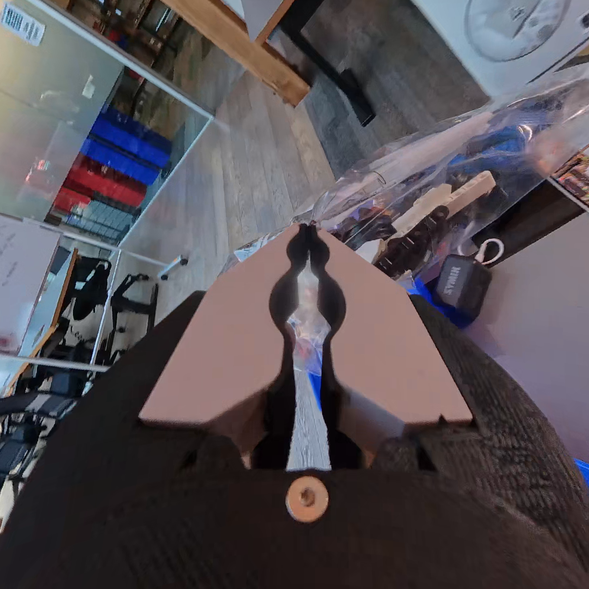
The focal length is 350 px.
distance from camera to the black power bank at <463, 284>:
44 cm
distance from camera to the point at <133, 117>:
454 cm
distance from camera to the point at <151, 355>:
8 cm
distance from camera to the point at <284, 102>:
255 cm
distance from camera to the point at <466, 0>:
30 cm
